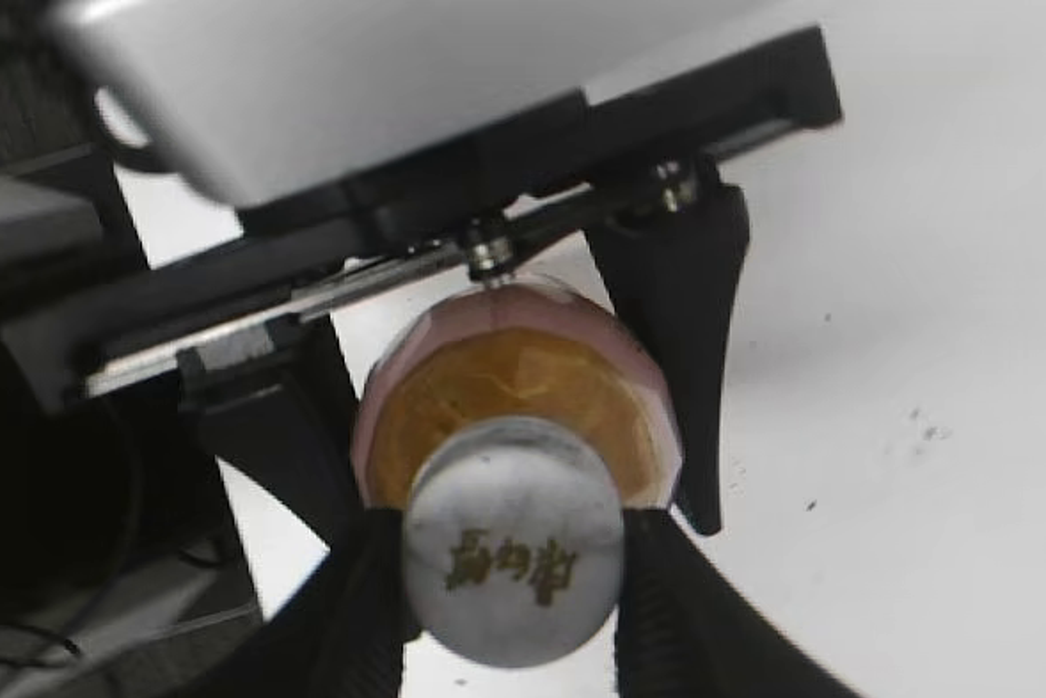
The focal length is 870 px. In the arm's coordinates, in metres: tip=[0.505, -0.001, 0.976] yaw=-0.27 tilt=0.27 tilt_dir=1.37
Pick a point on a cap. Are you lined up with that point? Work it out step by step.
Cap: at (510, 565)
Where the gripper would land: (514, 575)
Error right in the picture: about 0.000 m
Error up in the picture: about 0.005 m
Picture right, in the arm's axes = (cos(yaw), sin(yaw)) = (cos(-0.27), sin(-0.27)) = (0.964, -0.267)
Picture up, in the arm's axes = (-sin(yaw), cos(yaw)) = (0.267, 0.964)
Move = error right * picture right + error up * picture up = 0.000 * (0.964, -0.267) + 0.005 * (0.267, 0.964) = (0.001, 0.005) m
New position = tip + move = (0.505, -0.001) + (0.001, 0.005) = (0.506, 0.004) m
Distance to move = sqrt(0.001^2 + 0.005^2) = 0.005 m
Lined up (within 0.02 m)? 0.005 < 0.02, so yes
